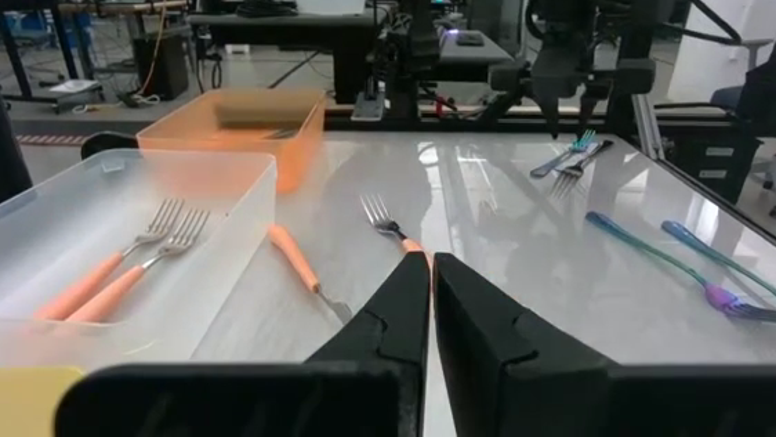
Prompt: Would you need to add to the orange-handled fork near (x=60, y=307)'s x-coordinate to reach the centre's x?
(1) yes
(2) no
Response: (1)

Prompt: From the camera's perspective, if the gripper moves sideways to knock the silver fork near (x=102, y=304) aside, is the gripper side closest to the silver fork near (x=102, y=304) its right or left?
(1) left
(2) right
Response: (1)

